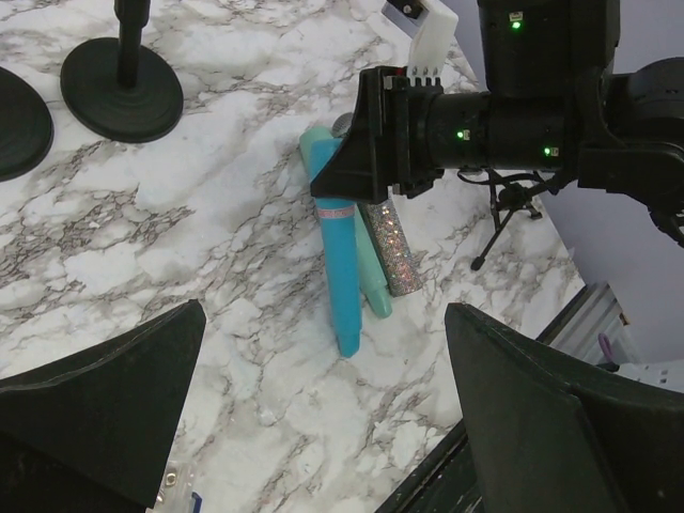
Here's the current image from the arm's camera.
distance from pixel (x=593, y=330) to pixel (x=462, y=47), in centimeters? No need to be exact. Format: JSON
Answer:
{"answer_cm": 55}
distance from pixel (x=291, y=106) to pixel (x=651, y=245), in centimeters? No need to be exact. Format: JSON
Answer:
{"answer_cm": 61}
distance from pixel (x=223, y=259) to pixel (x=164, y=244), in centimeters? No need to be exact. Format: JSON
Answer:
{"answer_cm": 6}
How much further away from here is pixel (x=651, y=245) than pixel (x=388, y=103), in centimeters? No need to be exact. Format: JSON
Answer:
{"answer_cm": 37}
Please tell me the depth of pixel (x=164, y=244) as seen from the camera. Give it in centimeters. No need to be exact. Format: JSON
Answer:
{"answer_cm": 41}
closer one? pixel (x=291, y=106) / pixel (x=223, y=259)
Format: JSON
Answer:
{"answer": "pixel (x=223, y=259)"}
